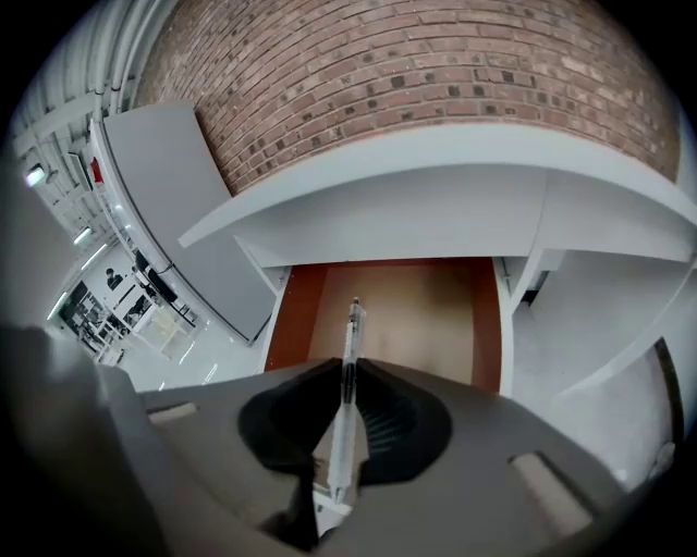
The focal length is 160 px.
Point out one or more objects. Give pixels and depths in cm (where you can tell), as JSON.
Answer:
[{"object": "open drawer", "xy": [437, 314], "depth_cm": 24.3}, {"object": "clear pen", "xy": [343, 408]}]

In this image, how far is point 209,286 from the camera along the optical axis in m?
0.730

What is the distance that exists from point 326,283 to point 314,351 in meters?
0.138

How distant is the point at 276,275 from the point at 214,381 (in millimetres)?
1216

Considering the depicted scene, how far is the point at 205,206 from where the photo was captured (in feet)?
2.225

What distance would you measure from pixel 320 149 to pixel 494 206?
0.734 m

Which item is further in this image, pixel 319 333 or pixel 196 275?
pixel 196 275

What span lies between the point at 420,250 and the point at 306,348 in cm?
25.8

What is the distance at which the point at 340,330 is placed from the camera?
29.3 cm

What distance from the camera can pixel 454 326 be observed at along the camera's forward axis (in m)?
0.225

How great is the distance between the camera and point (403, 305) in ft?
0.890

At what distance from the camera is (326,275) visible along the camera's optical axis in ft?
1.130

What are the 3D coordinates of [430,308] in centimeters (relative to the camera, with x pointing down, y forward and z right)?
(4.8, 25.1, 13.5)

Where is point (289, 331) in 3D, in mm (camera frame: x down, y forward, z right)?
(84, 247, -95)

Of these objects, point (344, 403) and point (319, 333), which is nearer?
point (344, 403)

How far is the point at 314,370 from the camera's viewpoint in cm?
9.0

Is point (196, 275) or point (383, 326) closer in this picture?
point (383, 326)

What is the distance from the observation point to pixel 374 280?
309mm
